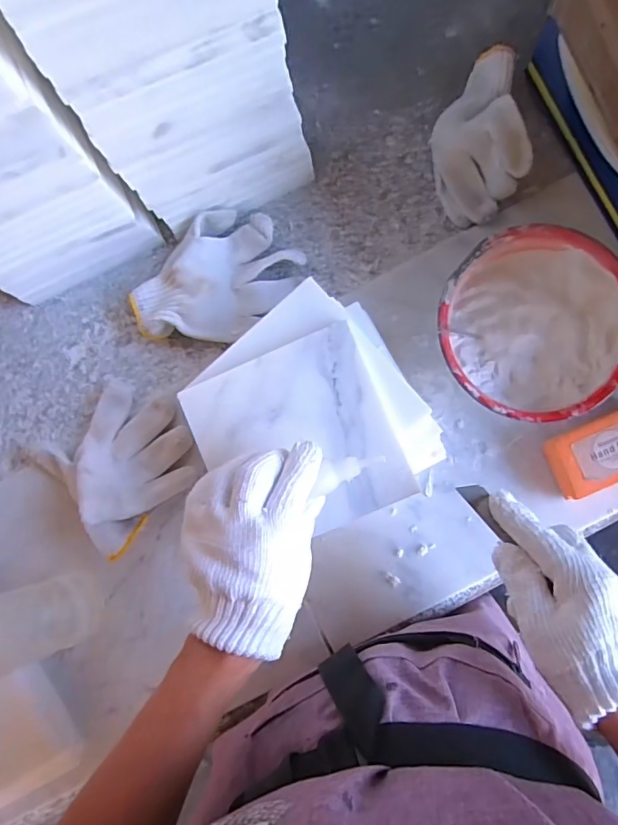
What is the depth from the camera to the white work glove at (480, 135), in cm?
45.7
